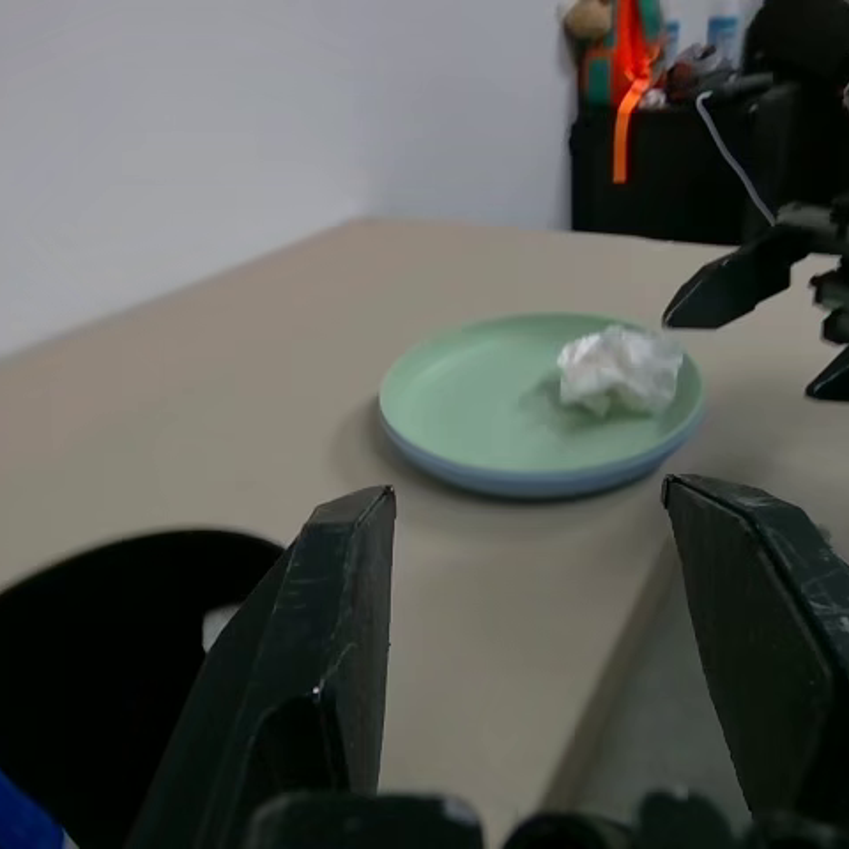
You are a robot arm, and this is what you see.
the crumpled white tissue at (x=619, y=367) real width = 4.6cm.
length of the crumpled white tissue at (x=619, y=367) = 6.5cm.
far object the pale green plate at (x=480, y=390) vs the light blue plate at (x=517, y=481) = The pale green plate.
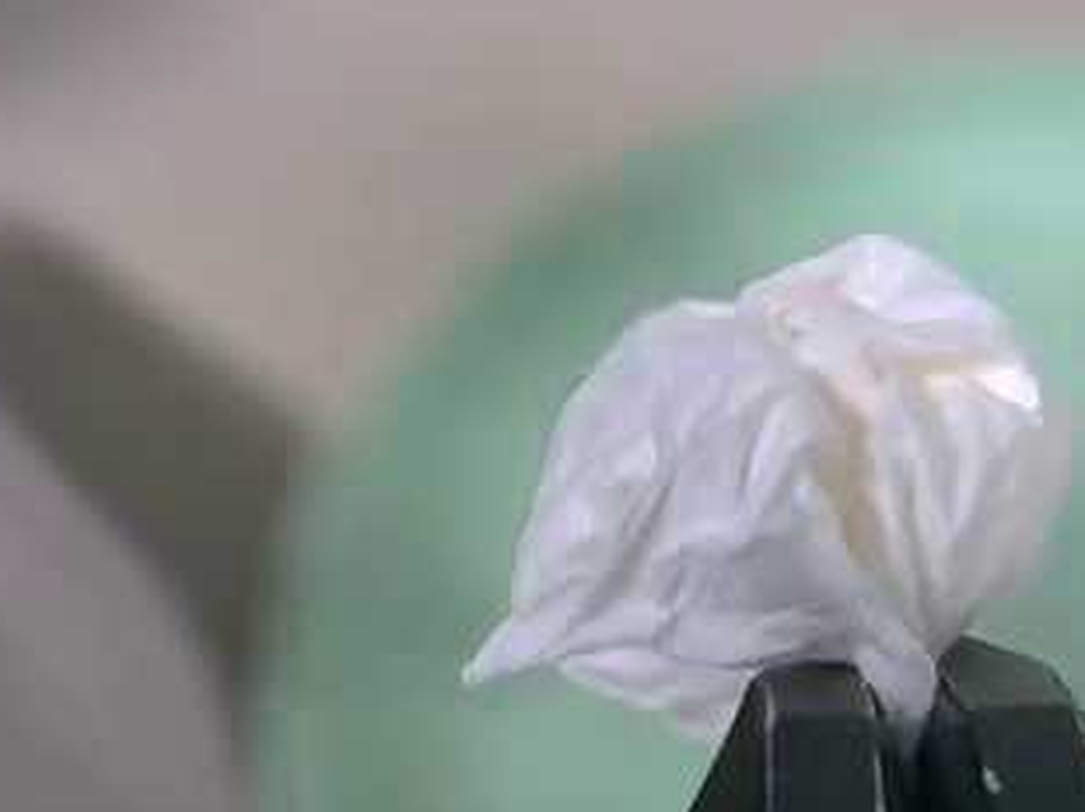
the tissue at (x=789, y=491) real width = 3.7cm.
